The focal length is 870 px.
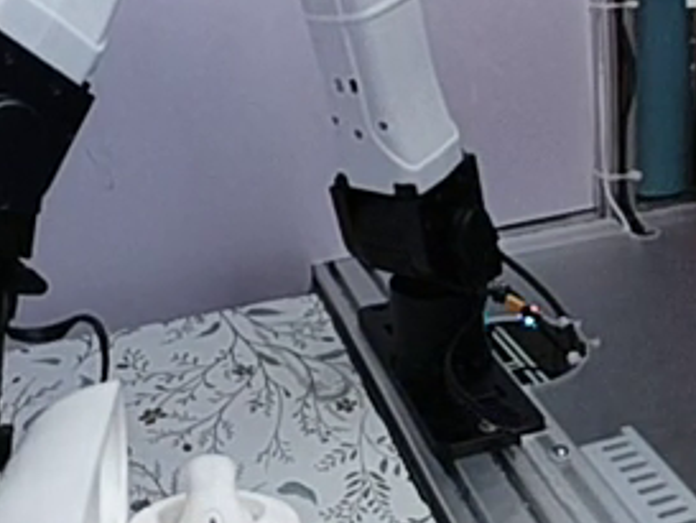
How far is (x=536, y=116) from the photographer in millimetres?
768

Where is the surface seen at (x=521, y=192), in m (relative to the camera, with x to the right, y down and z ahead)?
(0.160, -0.063, 0.791)

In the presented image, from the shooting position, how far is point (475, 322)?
0.537 metres

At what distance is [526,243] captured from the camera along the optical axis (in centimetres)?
77.0

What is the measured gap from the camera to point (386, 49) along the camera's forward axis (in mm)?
435

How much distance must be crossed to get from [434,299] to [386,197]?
0.276ft

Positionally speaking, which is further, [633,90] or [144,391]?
[633,90]

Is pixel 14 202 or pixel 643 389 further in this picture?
pixel 643 389

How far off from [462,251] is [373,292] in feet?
0.761

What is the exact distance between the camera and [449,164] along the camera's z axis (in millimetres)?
482

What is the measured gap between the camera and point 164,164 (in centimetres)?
70.4

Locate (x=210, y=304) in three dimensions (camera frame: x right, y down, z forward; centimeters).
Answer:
(-12.0, 3.8, 75.3)

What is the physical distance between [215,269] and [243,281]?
2.8 centimetres

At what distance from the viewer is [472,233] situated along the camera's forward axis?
19.22 inches

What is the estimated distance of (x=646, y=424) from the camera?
0.498 m

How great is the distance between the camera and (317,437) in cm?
52.3

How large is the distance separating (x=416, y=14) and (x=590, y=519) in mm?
274

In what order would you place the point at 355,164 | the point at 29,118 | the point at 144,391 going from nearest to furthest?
the point at 29,118 < the point at 355,164 < the point at 144,391

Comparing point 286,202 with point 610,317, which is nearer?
point 610,317

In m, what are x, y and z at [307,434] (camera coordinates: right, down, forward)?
(-0.024, 0.107, 0.528)

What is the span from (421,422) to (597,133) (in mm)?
393

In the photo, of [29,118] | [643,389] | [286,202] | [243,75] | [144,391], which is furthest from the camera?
[286,202]

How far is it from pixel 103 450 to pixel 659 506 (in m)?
0.401
